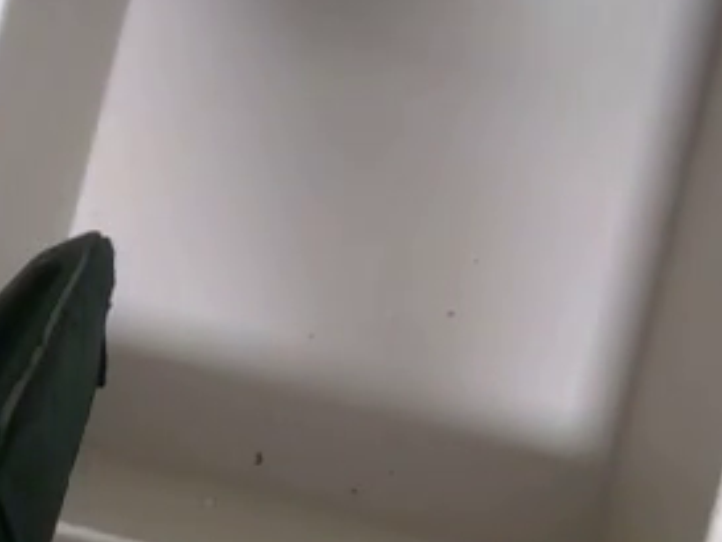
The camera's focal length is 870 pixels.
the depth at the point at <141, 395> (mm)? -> Its depth is about 473 mm.
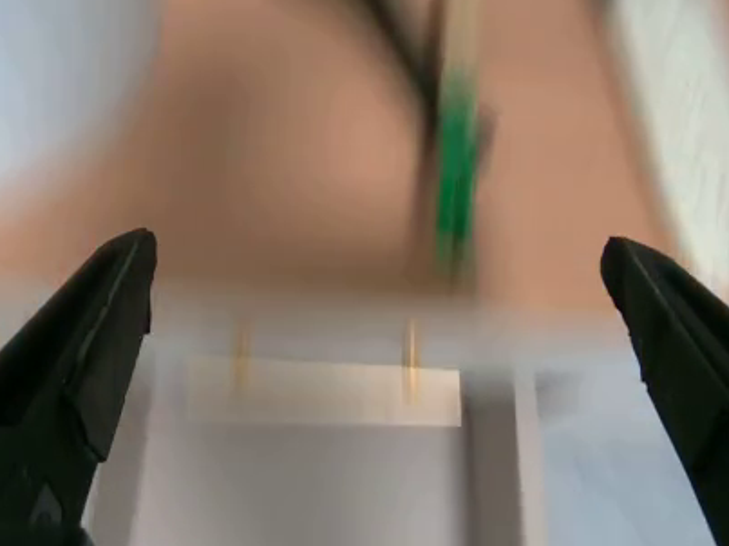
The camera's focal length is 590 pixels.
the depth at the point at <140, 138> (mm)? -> Its depth is about 262 mm.
